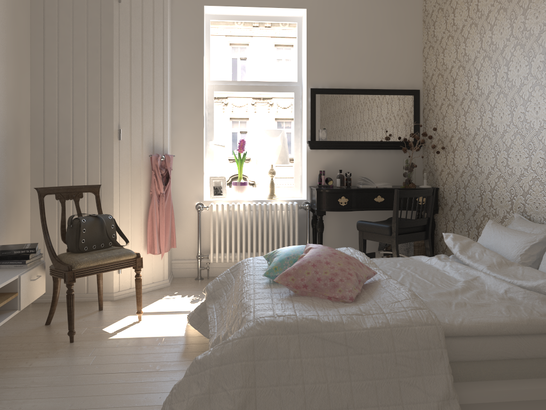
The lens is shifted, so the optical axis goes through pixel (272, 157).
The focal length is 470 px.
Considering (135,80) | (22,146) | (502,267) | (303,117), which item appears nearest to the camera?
(502,267)

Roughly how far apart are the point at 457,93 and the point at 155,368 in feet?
9.83

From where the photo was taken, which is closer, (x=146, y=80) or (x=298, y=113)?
(x=146, y=80)

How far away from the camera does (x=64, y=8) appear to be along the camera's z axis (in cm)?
356

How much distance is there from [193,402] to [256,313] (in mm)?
380

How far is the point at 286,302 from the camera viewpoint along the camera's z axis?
6.17 ft

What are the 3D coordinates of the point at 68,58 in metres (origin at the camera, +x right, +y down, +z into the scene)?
(-1.55, -0.75, 3.56)

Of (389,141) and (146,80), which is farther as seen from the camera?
(389,141)

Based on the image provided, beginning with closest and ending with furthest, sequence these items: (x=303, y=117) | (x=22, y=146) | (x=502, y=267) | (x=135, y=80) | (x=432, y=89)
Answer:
(x=502, y=267) < (x=22, y=146) < (x=135, y=80) < (x=432, y=89) < (x=303, y=117)

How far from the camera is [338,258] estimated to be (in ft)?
6.75

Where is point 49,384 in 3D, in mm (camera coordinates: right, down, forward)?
(-1076, 1088, 2263)

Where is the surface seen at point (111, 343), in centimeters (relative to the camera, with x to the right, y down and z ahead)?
(-95, 109, 276)

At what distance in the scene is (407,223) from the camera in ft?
11.4

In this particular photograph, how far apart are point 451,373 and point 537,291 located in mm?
577

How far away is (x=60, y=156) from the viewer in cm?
356

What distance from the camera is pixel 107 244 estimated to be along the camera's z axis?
3.13 meters

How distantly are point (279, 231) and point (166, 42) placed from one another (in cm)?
192

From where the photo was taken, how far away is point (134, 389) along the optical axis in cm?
221

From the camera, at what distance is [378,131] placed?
446cm

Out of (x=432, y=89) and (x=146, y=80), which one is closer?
(x=146, y=80)

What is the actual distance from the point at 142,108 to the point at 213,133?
91 cm

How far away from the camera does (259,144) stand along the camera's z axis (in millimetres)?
4356

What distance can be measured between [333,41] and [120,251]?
105 inches
